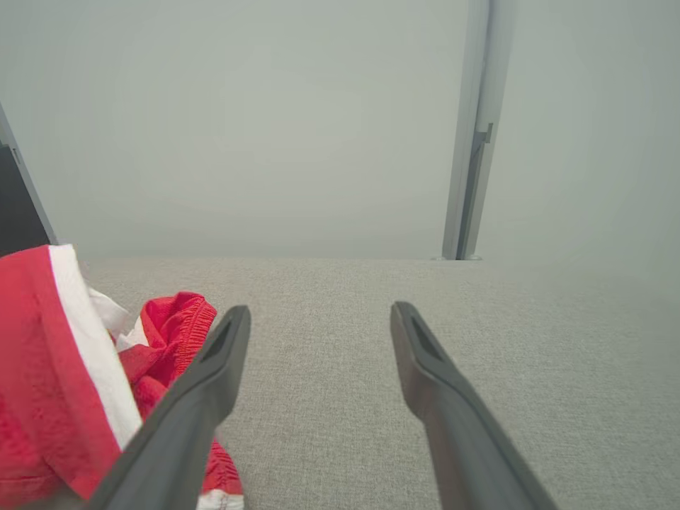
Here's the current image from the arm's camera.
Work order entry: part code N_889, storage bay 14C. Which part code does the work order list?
N_889

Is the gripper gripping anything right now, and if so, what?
Nothing is held between its fingers.

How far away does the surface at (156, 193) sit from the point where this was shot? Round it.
76 cm from the camera.

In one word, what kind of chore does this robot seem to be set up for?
Laundry

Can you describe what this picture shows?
Two grey gripper fingers reach over a grey fabric-like surface with a crumpled red and white garment on the left and pale panels behind.

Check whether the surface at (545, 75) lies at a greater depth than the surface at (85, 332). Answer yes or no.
Yes

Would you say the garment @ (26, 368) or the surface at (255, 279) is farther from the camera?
The surface at (255, 279) is further.

